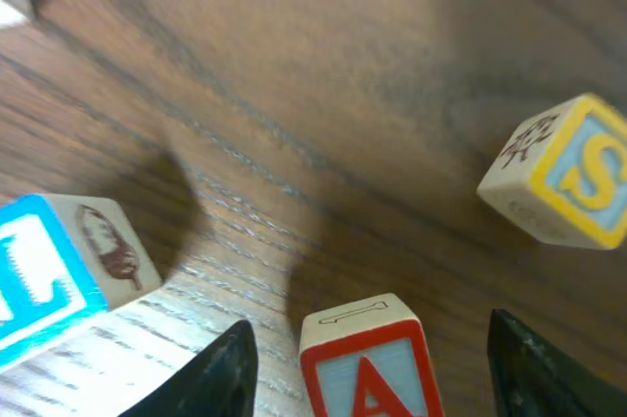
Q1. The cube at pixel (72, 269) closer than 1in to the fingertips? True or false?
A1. False.

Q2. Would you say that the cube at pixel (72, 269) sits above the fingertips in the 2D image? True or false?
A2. True.

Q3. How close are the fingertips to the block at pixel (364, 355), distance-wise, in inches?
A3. Close to 0.3in.

